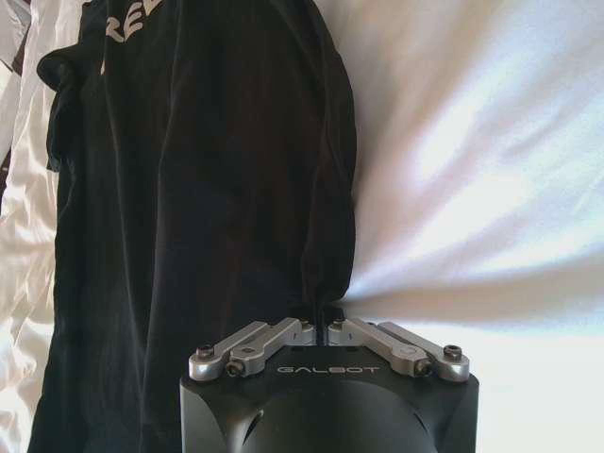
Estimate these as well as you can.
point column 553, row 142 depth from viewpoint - 14.1 centimeters
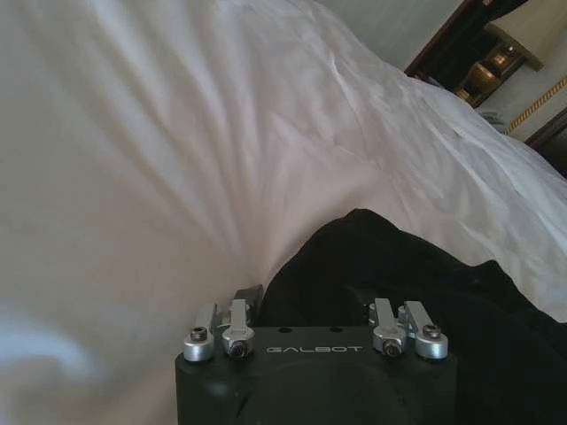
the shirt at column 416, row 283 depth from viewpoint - 23.7 centimeters
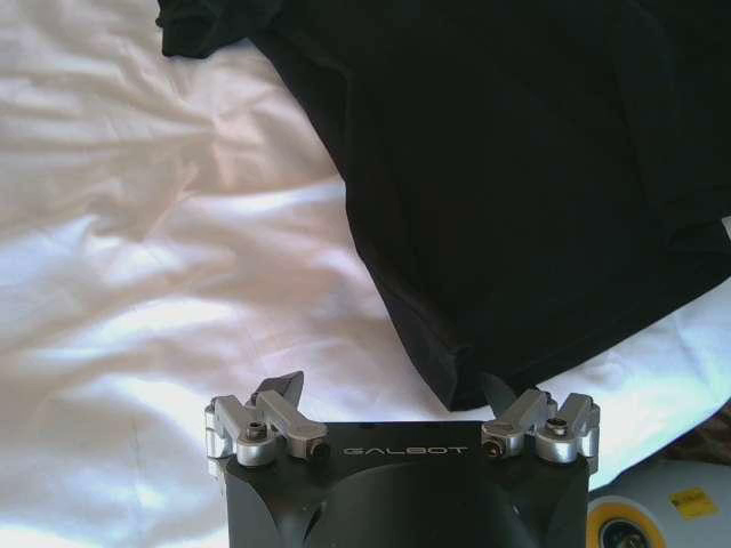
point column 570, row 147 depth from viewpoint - 29.4 centimeters
